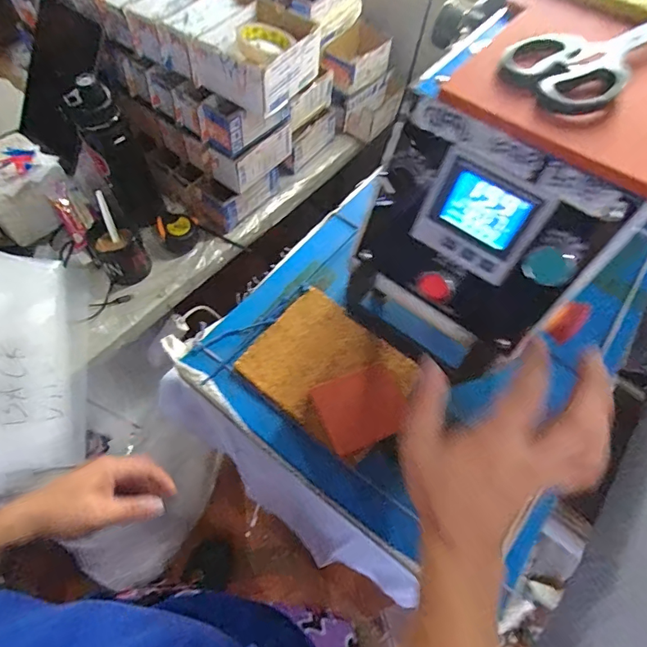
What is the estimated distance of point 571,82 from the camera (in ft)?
0.822

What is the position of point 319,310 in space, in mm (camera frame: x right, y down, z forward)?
(-6, -16, 522)

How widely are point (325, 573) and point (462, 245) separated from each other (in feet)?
4.105

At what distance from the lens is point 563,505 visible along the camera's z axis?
615 millimetres

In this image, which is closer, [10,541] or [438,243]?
[438,243]

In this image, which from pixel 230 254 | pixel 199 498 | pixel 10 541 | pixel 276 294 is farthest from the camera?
pixel 199 498

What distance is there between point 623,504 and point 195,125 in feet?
2.868

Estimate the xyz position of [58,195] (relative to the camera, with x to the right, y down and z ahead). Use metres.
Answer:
(-0.495, -0.239, 0.802)

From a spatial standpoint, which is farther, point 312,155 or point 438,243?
point 312,155

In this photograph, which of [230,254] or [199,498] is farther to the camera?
[199,498]

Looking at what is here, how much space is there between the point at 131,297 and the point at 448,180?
2.166ft

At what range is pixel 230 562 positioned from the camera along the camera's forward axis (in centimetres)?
129.3

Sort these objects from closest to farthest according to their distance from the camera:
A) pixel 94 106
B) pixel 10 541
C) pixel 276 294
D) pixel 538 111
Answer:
1. pixel 538 111
2. pixel 10 541
3. pixel 276 294
4. pixel 94 106

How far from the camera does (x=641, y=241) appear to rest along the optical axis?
0.629 meters

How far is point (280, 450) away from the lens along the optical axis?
1.478 feet

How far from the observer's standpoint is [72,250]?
832 mm

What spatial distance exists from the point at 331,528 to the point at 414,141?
747 mm

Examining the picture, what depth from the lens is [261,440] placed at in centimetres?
45.5

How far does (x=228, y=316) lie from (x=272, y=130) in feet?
1.433

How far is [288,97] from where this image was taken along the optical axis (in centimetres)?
70.6

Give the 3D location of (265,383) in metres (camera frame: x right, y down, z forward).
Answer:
(-0.064, 0.066, 0.472)

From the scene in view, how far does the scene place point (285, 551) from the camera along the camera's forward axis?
1297 millimetres

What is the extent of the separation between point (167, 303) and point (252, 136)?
13.44 inches
